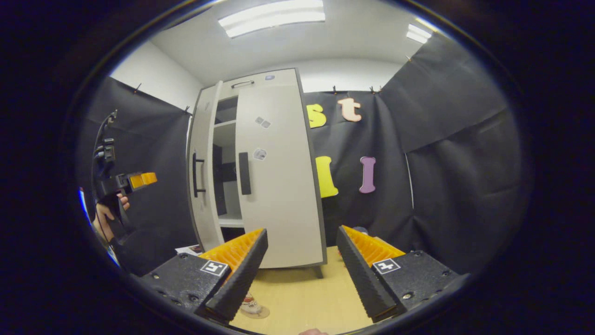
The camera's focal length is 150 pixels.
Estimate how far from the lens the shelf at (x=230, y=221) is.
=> 58.3 centimetres
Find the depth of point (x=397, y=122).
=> 94.5 centimetres
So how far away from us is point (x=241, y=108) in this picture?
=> 52.5 centimetres
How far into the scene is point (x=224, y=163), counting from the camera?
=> 82.3 centimetres
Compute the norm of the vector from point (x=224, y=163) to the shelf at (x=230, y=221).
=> 41.4 centimetres
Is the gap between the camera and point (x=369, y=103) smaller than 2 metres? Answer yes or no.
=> Yes
